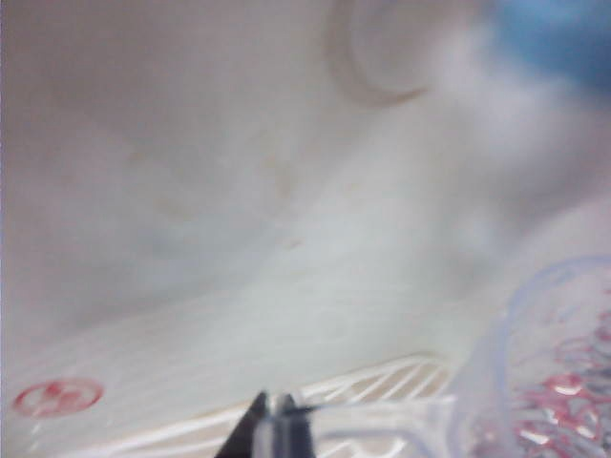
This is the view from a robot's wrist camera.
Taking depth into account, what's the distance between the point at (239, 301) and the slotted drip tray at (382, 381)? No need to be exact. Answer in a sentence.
The point at (239, 301) and the slotted drip tray at (382, 381) sit about 11 cm from each other.
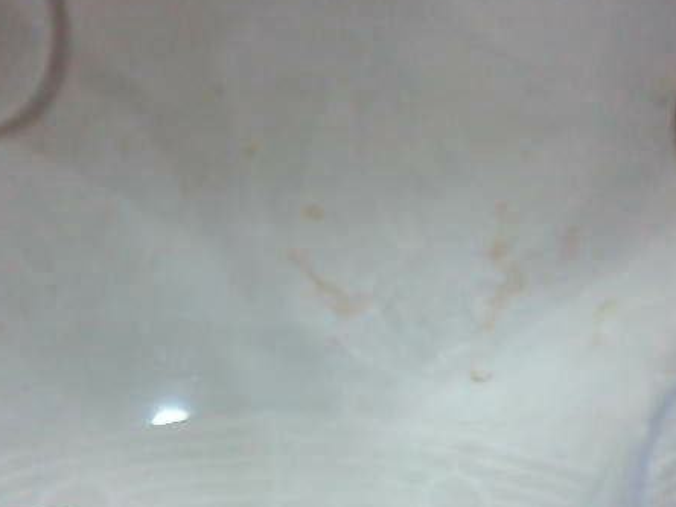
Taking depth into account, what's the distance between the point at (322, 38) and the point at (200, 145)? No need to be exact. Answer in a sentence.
The point at (322, 38) and the point at (200, 145) sit about 2 cm from each other.
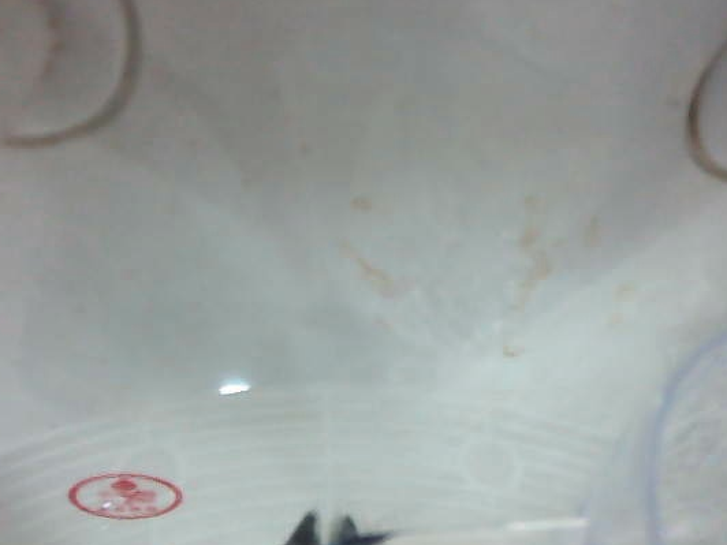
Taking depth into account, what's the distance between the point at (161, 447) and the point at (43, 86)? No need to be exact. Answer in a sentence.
The point at (161, 447) and the point at (43, 86) sit about 9 cm from each other.
